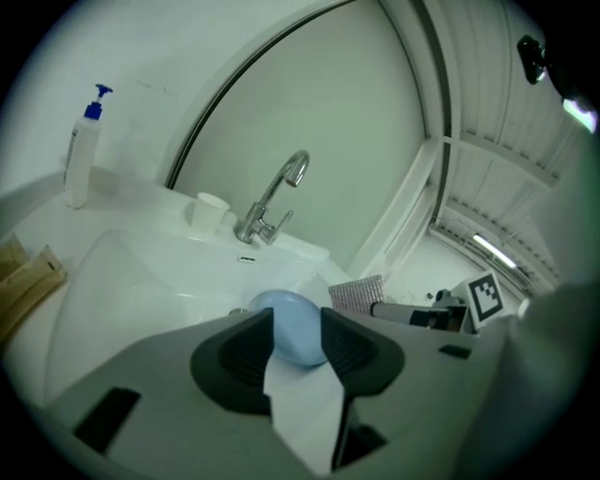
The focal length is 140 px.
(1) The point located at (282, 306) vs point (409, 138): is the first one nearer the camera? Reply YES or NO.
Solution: YES.
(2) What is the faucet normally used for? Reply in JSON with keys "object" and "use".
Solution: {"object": "faucet", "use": "dispensing water"}
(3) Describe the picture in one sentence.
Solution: A gripper holds a light blue and white object over a white sink with a chrome faucet, with a pump bottle and a white cup on the counter.
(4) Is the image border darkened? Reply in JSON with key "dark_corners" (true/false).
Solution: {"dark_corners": true}
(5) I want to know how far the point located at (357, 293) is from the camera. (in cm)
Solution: 20.0 cm.
